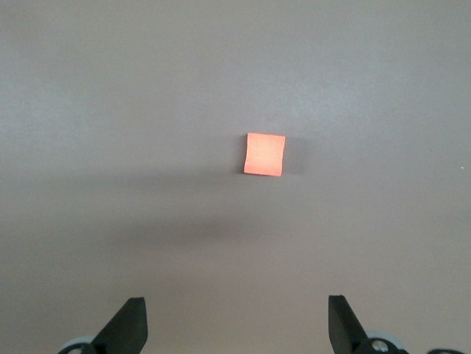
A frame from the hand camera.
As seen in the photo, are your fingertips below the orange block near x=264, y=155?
yes
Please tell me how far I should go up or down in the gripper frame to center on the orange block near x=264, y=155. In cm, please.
up by 7.3cm
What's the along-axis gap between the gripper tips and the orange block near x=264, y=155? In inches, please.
approx. 13.3in
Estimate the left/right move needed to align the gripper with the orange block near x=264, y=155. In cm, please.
right by 2.4cm
